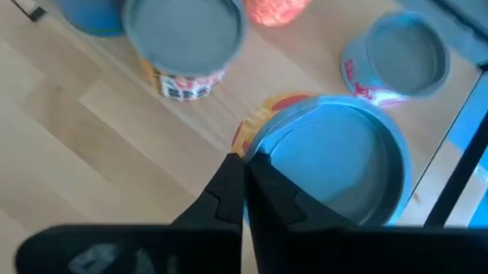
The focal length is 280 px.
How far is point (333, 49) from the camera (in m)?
0.227
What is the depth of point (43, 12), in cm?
34.5
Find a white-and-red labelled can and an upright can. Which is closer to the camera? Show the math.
White-and-red labelled can: pixel (398, 54), depth ≈ 20.3 cm
Upright can: pixel (186, 23), depth ≈ 15.4 cm
Depths: 15.4 < 20.3
Closer: upright can
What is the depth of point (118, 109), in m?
0.340
